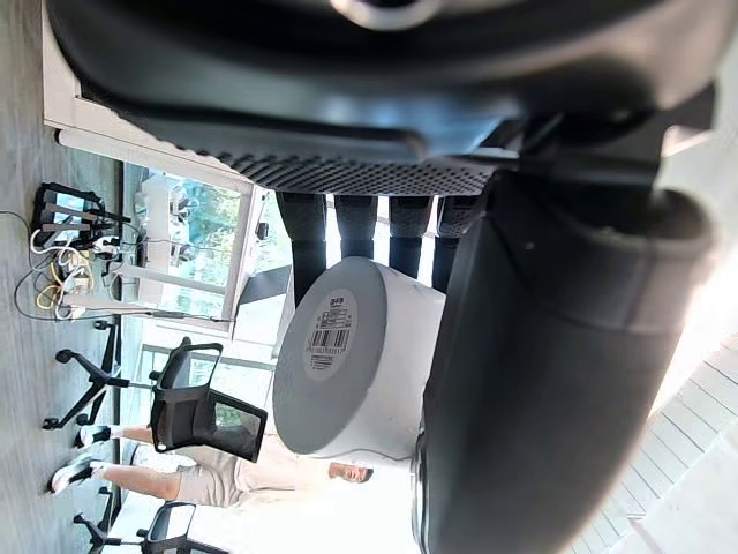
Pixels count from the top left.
Subtracting the depth of the white cup @ (371, 399) from that of the round white label @ (331, 338) gives 21 mm.
From where the picture was taken, the spot at pixel (445, 409) is about 62 mm away.
The distance from the camera to the spot at pixel (20, 287) is 1179 mm.
The estimated depth of the spot at pixel (512, 141) from the camera is 53 mm.
The distance between the lens and the spot at pixel (462, 522) is 64 mm.
Of the spot at pixel (347, 352) and the spot at pixel (36, 388), the more distant from the viewpoint is the spot at pixel (36, 388).
Looking through the camera, the spot at pixel (659, 247) is about 42 mm away.
